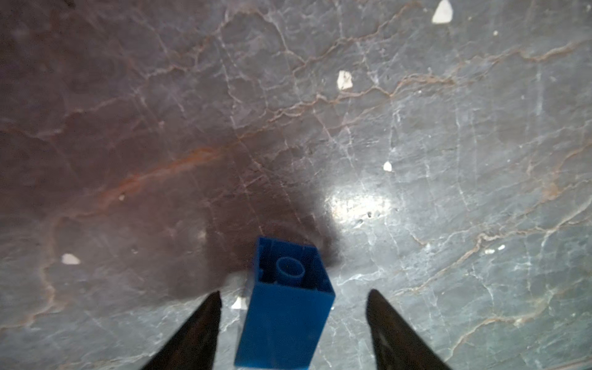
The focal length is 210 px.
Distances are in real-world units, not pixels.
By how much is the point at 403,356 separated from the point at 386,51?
10.5 cm

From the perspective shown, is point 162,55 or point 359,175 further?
point 359,175

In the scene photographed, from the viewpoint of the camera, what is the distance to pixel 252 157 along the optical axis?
0.09 metres

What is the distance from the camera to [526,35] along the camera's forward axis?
95mm

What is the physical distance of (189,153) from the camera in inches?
3.50

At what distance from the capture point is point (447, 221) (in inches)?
4.60

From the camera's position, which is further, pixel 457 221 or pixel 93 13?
pixel 457 221

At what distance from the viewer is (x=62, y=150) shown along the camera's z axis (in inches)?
3.24

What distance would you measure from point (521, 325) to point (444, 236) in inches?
4.28

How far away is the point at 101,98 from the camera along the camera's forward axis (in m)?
0.08

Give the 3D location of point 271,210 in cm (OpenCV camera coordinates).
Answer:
(-1.1, 1.2, 10.1)

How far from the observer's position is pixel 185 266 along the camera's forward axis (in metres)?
0.10

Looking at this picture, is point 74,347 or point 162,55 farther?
point 74,347

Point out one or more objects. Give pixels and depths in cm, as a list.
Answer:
- blue brick (285,320): 8.1 cm

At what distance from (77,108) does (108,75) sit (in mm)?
17

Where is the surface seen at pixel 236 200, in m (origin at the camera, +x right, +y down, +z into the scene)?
(-0.027, 0.007, 0.097)

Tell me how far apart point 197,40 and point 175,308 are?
118 mm

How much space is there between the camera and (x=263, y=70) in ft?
0.28
